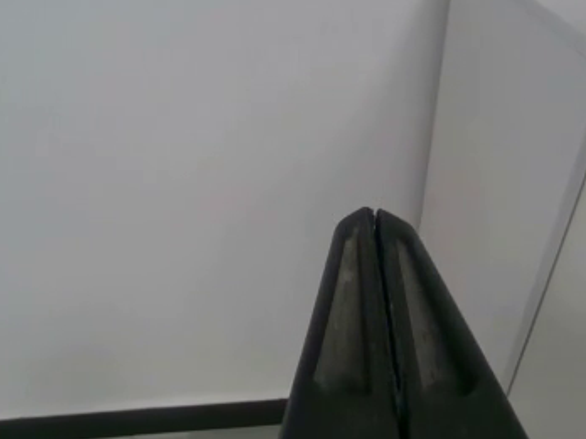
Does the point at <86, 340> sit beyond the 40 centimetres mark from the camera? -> Yes
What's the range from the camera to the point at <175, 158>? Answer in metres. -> About 0.643 metres from the camera.
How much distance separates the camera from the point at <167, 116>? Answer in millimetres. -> It's about 611 millimetres away.
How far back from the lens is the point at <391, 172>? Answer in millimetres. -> Roughly 675 millimetres from the viewpoint.
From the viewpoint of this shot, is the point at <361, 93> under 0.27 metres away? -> No
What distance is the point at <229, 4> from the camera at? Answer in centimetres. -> 54.5 centimetres.
